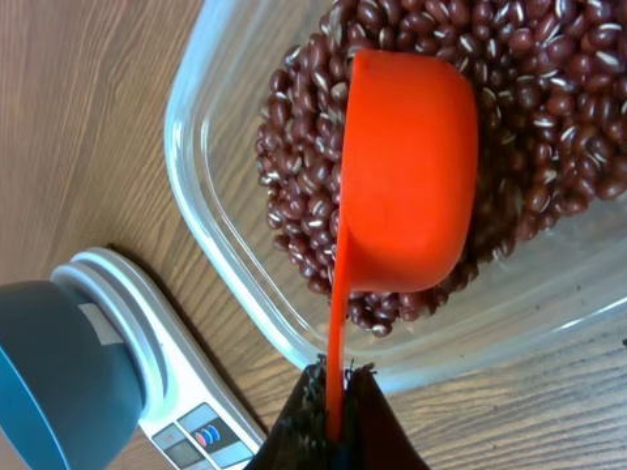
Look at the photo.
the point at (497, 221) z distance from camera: 4.8 in
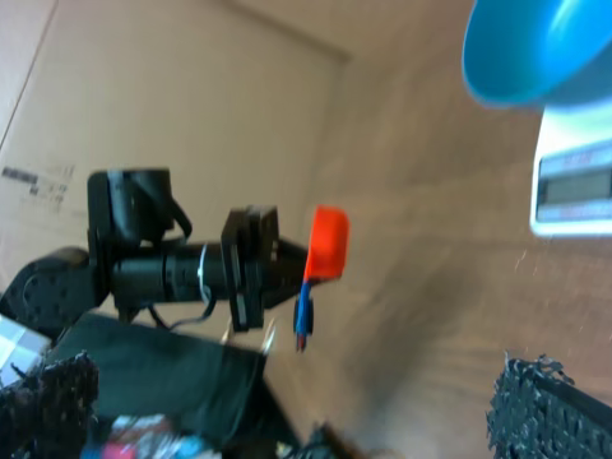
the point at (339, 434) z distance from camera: 21.4 in
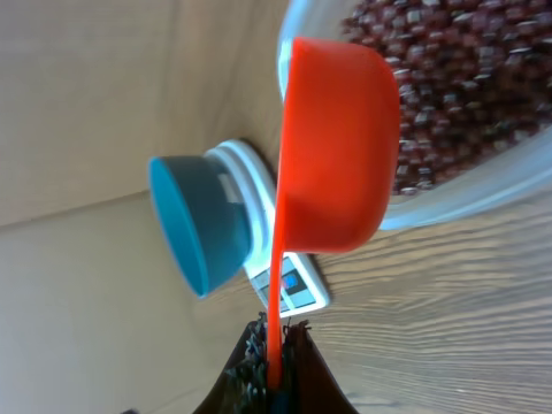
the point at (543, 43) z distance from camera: 5.1 in
